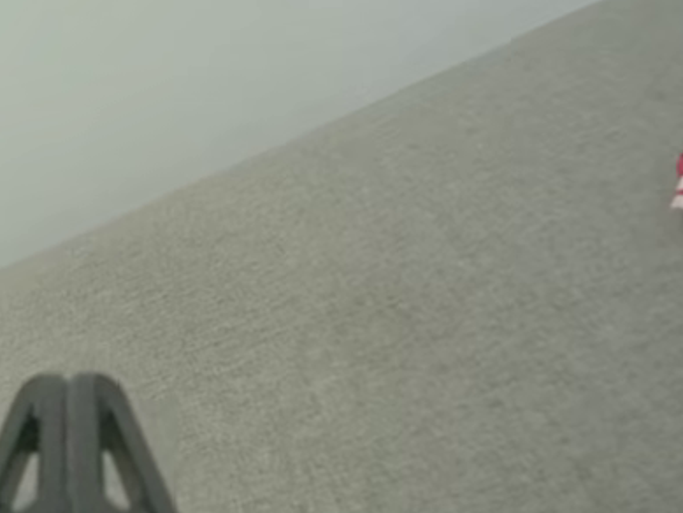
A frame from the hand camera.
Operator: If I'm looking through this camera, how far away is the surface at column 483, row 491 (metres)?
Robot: About 0.24 m.
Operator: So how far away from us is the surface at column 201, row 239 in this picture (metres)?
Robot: The camera is 0.40 m from the surface at column 201, row 239.
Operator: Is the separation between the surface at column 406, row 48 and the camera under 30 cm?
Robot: No
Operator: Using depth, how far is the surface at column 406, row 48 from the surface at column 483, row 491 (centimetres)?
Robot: approx 47 cm
